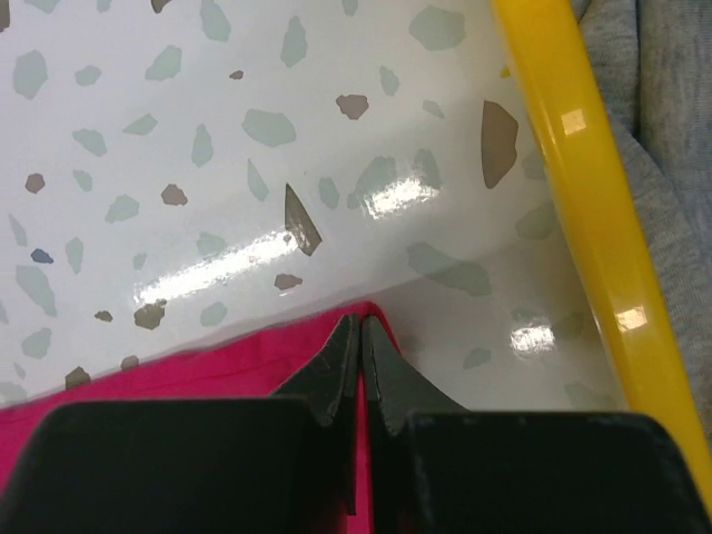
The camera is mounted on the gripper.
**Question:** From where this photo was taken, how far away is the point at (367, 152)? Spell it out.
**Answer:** fifteen centimetres

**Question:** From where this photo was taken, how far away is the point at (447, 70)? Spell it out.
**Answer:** fourteen centimetres

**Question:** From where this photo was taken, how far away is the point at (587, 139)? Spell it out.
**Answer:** eight centimetres

